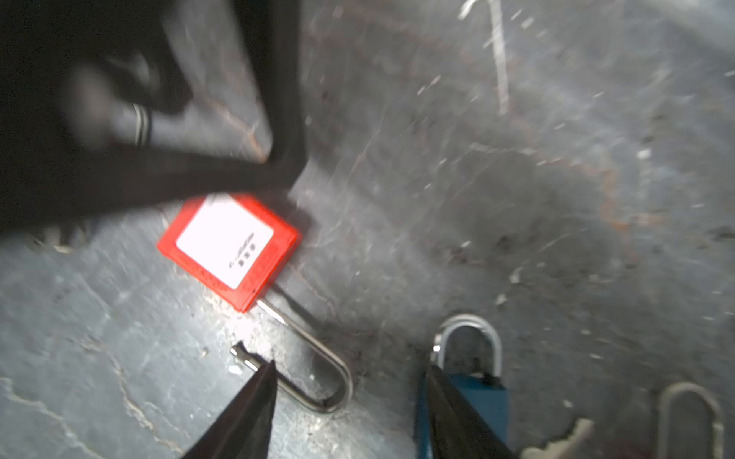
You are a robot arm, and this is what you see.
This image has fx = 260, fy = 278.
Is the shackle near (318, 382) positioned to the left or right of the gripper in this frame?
left
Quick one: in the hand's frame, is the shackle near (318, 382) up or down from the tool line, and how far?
down by 2.8 centimetres
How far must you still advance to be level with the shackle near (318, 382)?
1.7 centimetres
